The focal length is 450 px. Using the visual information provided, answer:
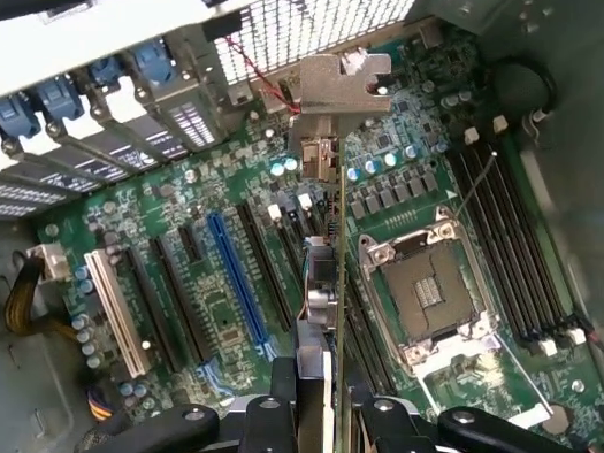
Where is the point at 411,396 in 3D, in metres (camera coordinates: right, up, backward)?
(0.073, -0.114, -0.302)

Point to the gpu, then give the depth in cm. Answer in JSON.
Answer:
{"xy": [321, 294], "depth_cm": 15.3}

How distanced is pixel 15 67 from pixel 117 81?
0.048m

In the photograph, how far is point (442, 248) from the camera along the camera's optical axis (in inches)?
12.06

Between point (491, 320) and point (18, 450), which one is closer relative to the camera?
point (18, 450)

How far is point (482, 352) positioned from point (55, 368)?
0.274 m

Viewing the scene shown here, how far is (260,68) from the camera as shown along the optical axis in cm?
25.7

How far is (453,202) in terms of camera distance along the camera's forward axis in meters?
0.309

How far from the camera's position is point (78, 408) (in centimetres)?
27.5

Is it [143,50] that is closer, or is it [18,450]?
[143,50]

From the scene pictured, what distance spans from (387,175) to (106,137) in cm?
17.7

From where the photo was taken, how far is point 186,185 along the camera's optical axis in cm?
30.2

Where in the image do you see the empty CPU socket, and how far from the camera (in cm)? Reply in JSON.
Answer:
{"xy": [426, 292], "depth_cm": 30.5}

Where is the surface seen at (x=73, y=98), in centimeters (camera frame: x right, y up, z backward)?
(-9.2, 5.2, -18.0)

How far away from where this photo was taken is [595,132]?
245 mm

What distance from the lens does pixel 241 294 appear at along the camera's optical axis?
11.44 inches

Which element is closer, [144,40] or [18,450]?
[144,40]

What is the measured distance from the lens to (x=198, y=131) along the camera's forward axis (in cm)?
25.6

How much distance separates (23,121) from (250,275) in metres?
0.163
